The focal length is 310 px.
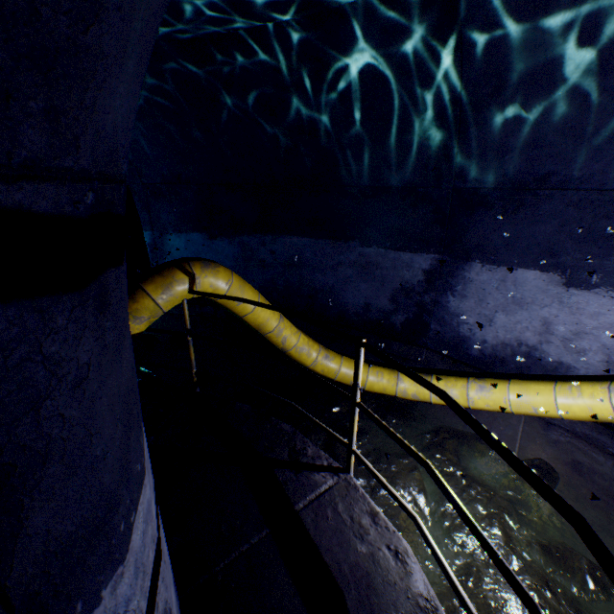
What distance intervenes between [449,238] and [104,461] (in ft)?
15.5

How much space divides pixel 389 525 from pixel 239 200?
543 centimetres

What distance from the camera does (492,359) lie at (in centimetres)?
443

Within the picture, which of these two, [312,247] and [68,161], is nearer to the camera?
[68,161]

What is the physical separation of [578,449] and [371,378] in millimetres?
2487

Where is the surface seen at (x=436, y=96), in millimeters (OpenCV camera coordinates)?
(1494, -2421, 3529)

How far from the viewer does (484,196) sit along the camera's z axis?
3.94 metres

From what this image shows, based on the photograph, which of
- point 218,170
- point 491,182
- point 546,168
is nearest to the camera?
point 546,168

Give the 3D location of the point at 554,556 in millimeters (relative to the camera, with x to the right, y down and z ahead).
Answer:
(2156, 2181, 2680)

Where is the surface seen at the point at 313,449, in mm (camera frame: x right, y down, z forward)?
(57, 1295, 2791)

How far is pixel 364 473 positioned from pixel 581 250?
136 inches

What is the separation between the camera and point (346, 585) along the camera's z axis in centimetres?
184

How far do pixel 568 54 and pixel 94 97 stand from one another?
3.82 m

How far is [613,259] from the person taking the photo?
126 inches

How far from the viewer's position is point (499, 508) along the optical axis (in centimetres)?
307

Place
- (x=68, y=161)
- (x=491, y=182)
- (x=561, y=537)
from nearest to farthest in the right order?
1. (x=68, y=161)
2. (x=561, y=537)
3. (x=491, y=182)

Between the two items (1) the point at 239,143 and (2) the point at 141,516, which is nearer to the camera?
(2) the point at 141,516

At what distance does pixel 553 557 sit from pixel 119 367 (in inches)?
150

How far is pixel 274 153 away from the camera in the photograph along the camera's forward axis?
5.10 m

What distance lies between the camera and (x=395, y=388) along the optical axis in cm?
448

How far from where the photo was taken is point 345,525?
7.12 ft

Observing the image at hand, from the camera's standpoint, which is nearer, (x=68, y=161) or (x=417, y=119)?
(x=68, y=161)

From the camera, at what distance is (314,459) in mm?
2691
